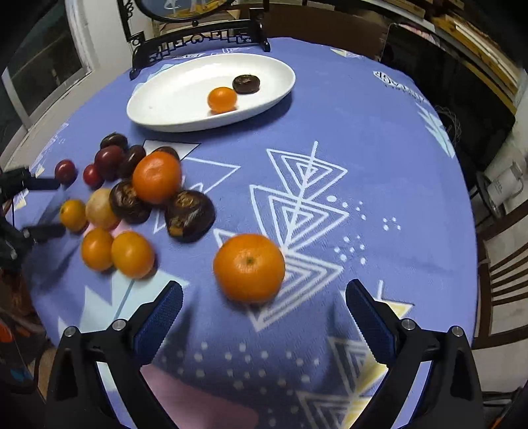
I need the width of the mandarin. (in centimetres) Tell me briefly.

My estimate is 4.5 cm.

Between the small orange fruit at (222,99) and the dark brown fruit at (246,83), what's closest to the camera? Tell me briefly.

That would be the small orange fruit.

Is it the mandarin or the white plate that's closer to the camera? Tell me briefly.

The mandarin is closer to the camera.

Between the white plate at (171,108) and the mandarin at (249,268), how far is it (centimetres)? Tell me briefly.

approx 26.7 cm

